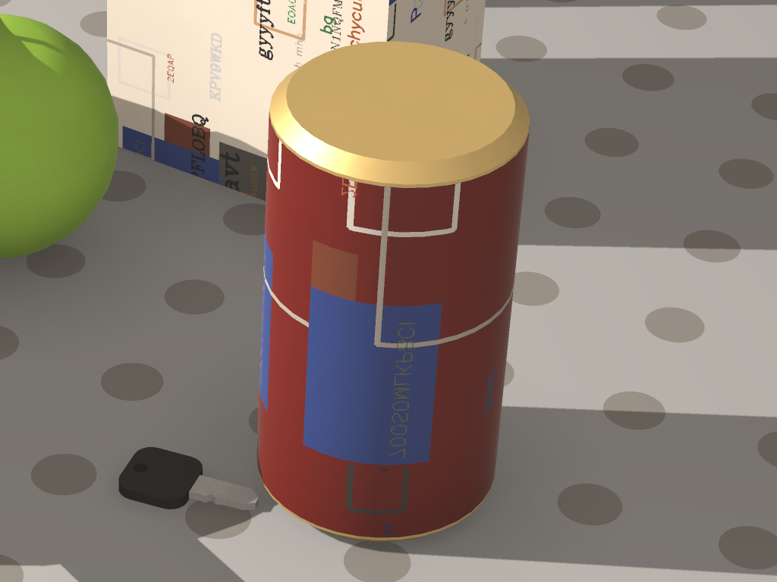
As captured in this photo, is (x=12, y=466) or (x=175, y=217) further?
(x=175, y=217)

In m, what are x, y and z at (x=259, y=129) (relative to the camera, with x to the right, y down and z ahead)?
(-0.040, -0.051, 0.856)

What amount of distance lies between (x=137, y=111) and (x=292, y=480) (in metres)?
0.189

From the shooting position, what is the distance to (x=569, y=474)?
0.767 metres

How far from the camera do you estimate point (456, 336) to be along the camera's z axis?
700 millimetres

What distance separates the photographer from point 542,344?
0.816 metres

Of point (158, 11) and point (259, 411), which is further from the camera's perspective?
point (158, 11)

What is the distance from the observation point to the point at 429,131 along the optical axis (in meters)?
0.680

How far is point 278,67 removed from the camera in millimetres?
839

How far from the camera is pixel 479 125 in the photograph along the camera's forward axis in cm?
68.4

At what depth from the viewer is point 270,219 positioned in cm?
70.2

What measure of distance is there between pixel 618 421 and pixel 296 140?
0.160 meters

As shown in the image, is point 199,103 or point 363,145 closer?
point 363,145

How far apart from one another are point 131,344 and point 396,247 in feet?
0.496

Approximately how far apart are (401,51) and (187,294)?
0.147 metres

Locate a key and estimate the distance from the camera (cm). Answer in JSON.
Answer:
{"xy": [177, 482], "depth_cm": 74.9}

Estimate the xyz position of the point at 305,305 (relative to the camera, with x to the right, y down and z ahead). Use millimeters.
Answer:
(-21, 4, 698)

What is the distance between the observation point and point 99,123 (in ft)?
2.662
